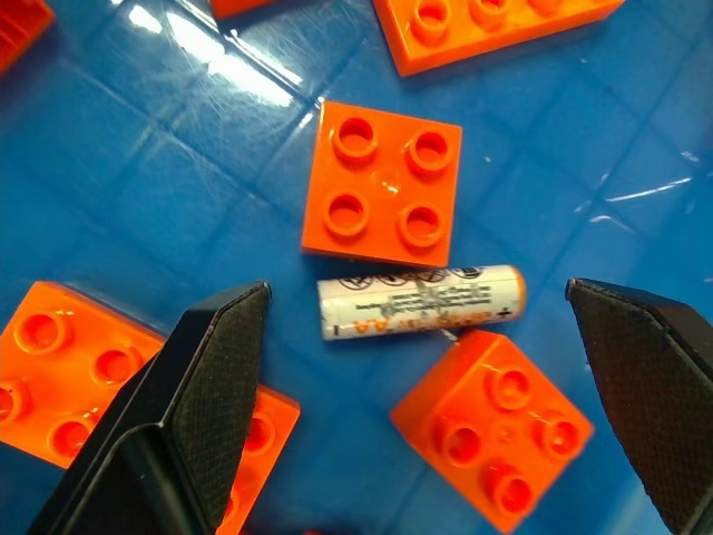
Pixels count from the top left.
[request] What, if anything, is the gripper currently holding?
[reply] The gripper is not holding anything, as its jaws are open.
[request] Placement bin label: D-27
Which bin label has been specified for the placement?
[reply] The specified bin label is D-27.
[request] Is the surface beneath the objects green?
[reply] The surface is not green; it is blue.
[request] Along the viewing direction, how far away is the bricks near <383, 185> in centimeters? Format: JSON
[reply] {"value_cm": 9.7}
[request] Point <373, 180> is how far from the camera in centimeters? Format: JSON
[reply] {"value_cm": 9.7}
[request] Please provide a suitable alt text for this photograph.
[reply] An open black gripper is positioned over a blue surface with a small battery lying among orange-red toy bricks.
